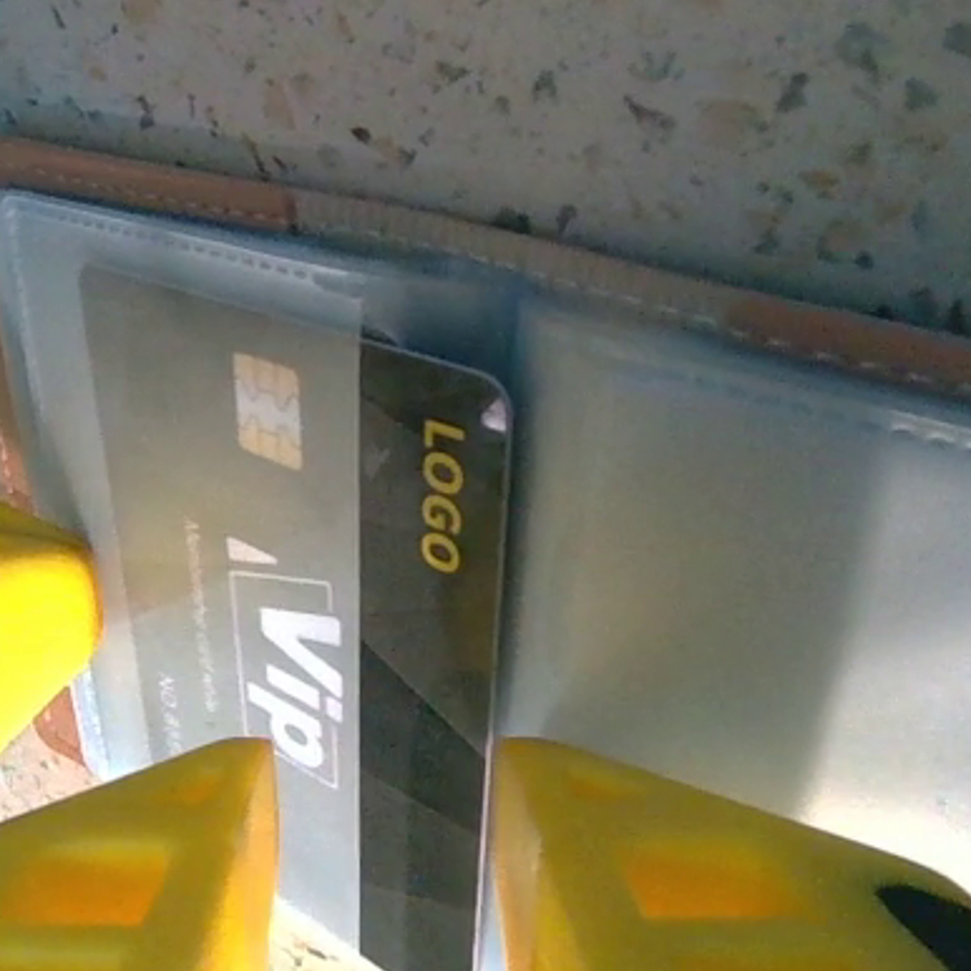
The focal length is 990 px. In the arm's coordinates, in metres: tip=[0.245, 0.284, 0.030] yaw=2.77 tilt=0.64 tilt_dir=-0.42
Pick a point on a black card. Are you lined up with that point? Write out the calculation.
Black card: at (416, 539)
Where the gripper would land if lowered straight down: (439, 730)
Offset right in the picture ≈ -0.003 m
Offset up in the picture ≈ 0.021 m
Picture right, in the arm's axes = (cos(yaw), sin(yaw)) = (cos(2.77), sin(2.77)) = (-0.932, 0.363)
Picture up, in the arm's axes = (-sin(yaw), cos(yaw)) = (-0.363, -0.932)
Move = offset right * picture right + offset up * picture up = -0.003 * (-0.932, 0.363) + 0.021 * (-0.363, -0.932) = (-0.005, -0.021) m
Target = tip + move = (0.245, 0.284) + (-0.005, -0.021) = (0.240, 0.263) m
Length of the move = sqrt((-0.005)^2 + (-0.021)^2) = 0.022 m
Lined up (within 0.02 m)? 0.022 >= 0.02, so no
